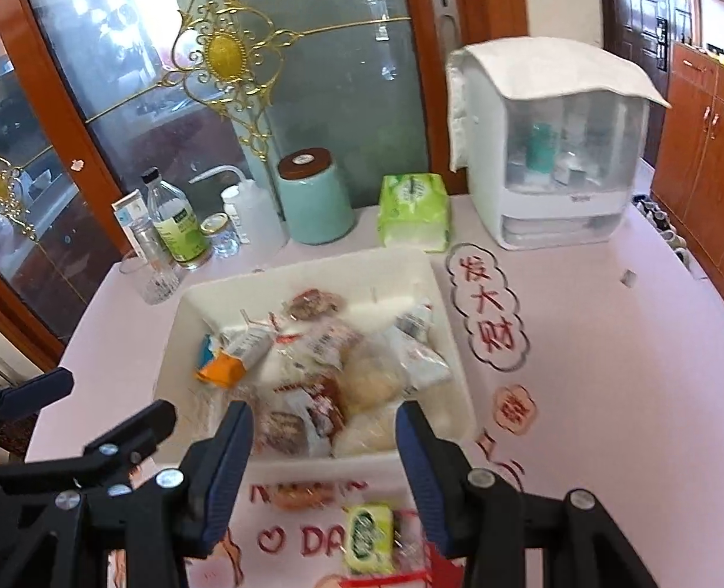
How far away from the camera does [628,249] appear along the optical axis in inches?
18.50

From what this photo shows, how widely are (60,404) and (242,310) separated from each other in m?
0.380

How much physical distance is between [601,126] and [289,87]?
1.513ft

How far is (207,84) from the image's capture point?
0.465 meters

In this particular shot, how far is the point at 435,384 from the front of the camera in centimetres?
35.5

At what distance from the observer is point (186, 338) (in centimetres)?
40.4

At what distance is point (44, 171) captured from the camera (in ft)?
1.743

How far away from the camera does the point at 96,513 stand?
0.180 feet

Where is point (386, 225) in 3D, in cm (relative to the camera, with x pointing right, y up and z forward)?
(3.6, 9.8, 50.6)

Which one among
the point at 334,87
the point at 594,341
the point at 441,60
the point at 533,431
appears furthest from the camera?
the point at 334,87

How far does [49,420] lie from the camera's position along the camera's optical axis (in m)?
0.402

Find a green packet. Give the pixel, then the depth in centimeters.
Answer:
(370, 537), 25.0 centimeters

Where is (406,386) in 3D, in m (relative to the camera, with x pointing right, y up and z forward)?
(0.044, -0.089, 0.338)

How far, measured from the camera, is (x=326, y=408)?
0.338 metres

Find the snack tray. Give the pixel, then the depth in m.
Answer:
[441,319], 0.347 m

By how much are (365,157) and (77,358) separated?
2.087 ft

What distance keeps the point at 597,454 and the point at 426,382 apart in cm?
20.8

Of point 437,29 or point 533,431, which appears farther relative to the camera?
point 437,29

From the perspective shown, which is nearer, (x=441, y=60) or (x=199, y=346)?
(x=199, y=346)
